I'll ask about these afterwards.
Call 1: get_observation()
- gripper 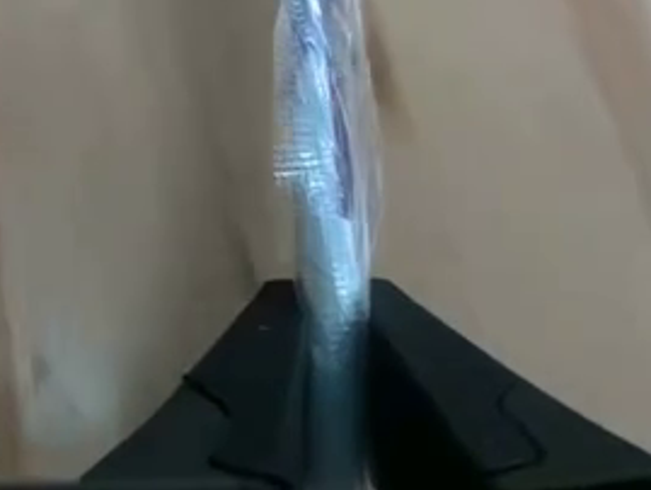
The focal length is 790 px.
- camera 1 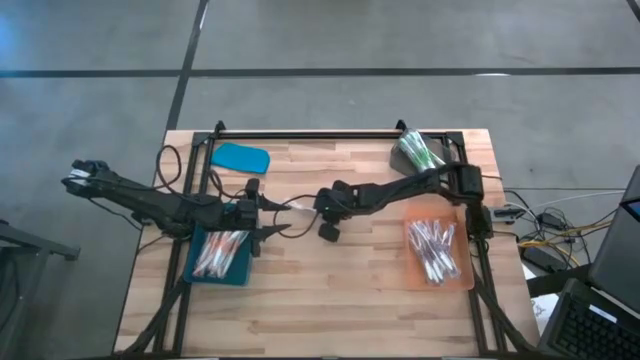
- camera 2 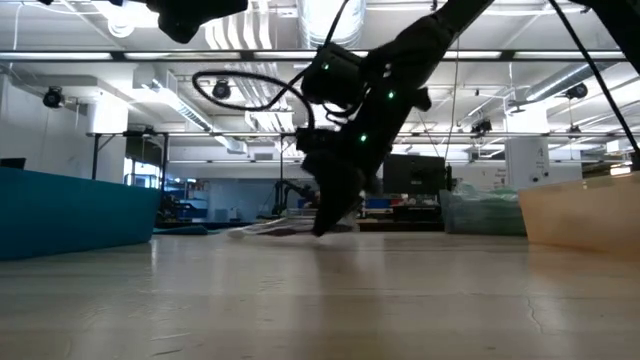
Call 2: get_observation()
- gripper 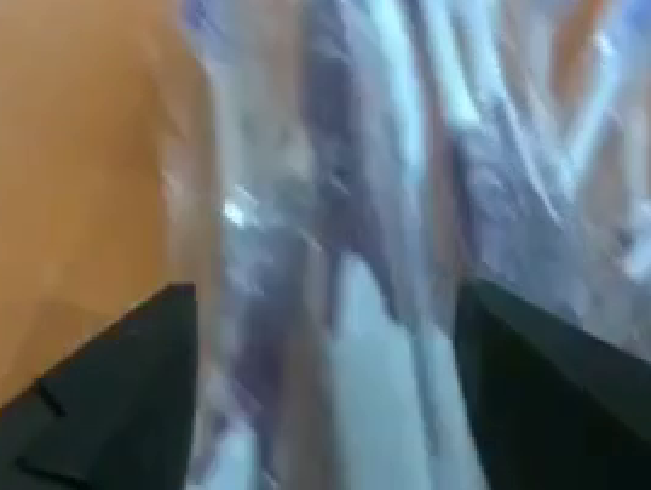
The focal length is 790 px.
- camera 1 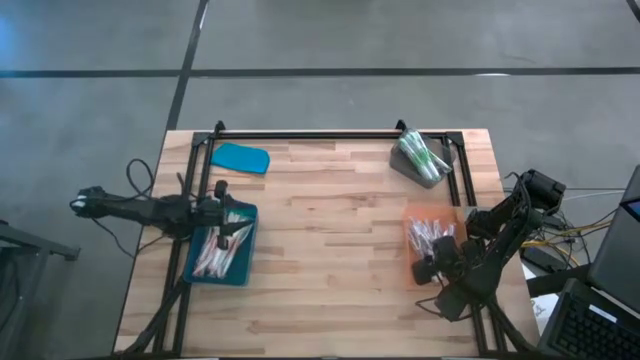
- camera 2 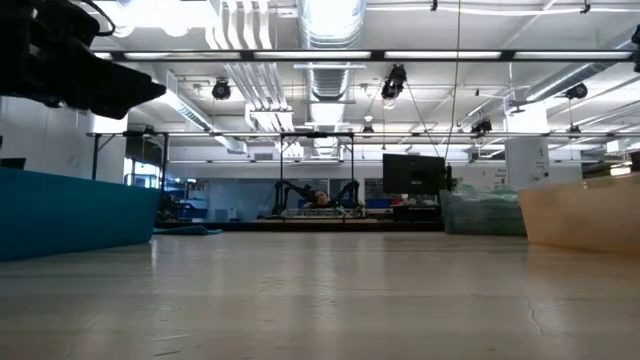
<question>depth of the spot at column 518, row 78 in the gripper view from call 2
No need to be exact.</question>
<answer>14 cm, roughly.</answer>
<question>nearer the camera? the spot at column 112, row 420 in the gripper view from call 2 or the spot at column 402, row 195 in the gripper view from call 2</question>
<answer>Looks like the spot at column 112, row 420 in the gripper view from call 2.</answer>
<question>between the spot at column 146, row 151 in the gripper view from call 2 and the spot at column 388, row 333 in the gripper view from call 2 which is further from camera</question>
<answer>The spot at column 146, row 151 in the gripper view from call 2 is the more distant one.</answer>
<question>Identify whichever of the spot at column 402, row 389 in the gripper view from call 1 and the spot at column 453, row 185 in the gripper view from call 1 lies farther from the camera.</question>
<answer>The spot at column 453, row 185 in the gripper view from call 1 is further.</answer>
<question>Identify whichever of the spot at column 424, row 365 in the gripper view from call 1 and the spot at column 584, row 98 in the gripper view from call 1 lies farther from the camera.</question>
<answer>The spot at column 584, row 98 in the gripper view from call 1 sits farther back.</answer>
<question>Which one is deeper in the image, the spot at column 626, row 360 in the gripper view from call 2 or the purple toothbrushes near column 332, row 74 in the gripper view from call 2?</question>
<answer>the purple toothbrushes near column 332, row 74 in the gripper view from call 2</answer>
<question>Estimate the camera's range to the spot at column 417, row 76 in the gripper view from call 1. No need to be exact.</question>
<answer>Maybe 12 cm.</answer>
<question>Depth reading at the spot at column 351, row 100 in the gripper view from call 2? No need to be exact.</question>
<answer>About 13 cm.</answer>
